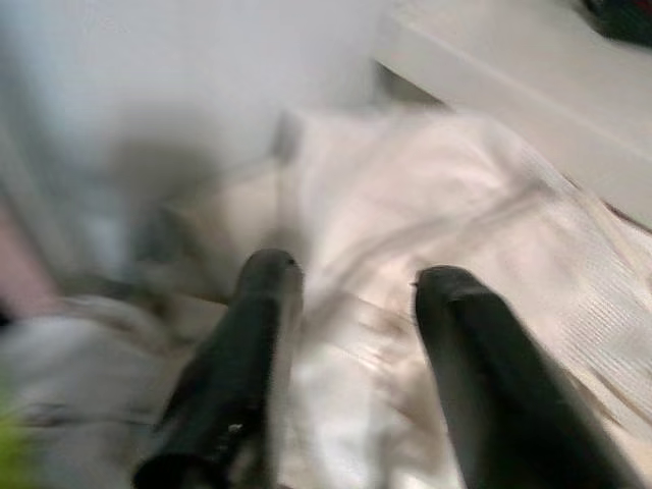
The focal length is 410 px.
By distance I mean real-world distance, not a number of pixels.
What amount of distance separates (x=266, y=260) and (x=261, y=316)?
2.5 cm

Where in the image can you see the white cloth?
(457, 215)

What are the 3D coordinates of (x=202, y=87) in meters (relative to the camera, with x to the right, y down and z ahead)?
(-0.067, -0.083, 0.222)

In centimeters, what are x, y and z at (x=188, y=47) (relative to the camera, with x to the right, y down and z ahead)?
(-6.8, -9.5, 20.3)

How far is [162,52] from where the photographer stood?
19.4 cm

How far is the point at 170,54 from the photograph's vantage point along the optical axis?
198mm

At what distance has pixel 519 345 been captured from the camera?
0.07 metres

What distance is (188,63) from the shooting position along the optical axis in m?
0.21

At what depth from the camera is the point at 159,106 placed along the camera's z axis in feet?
0.69

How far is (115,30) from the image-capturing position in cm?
17.1

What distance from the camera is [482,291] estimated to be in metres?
0.08

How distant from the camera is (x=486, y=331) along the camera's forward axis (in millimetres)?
70
